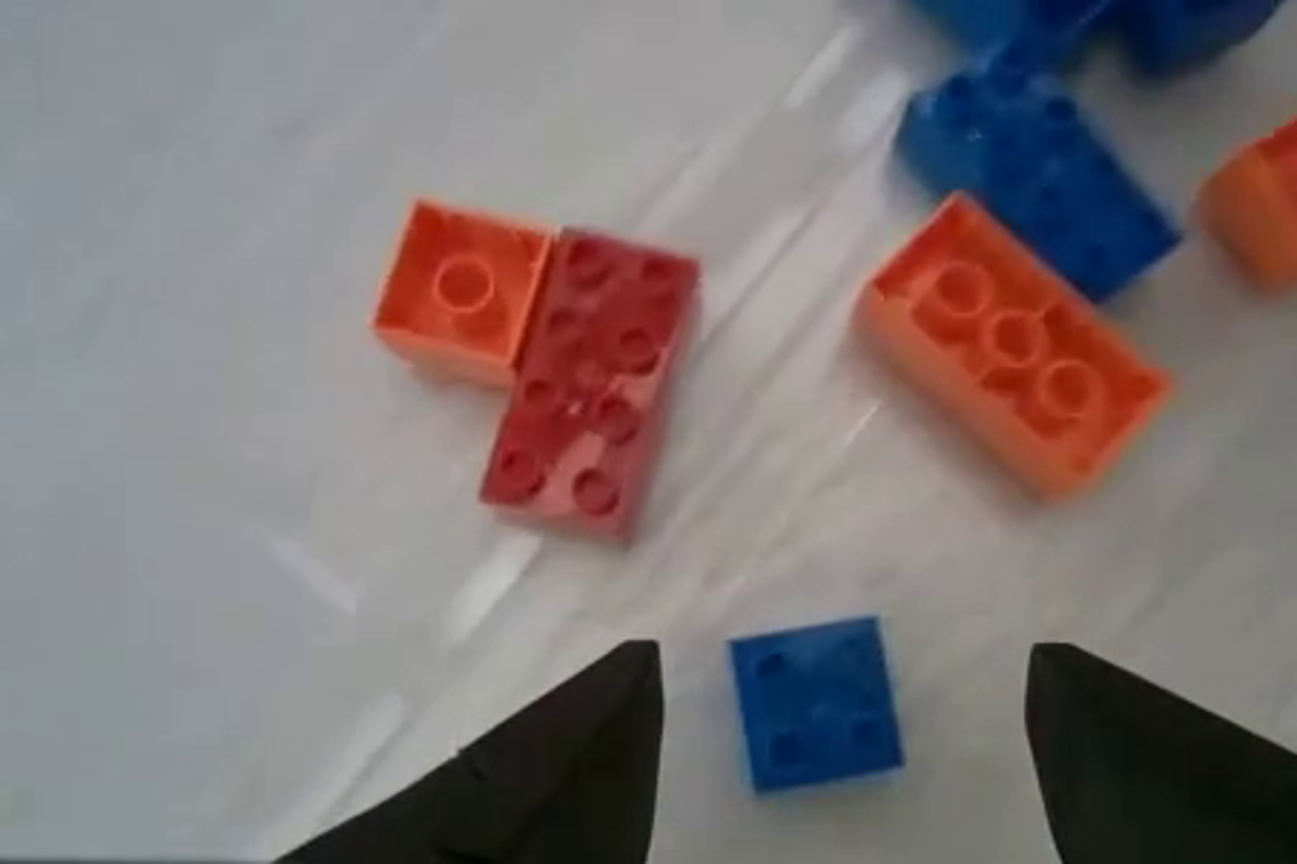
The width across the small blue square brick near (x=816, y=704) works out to 30 mm.
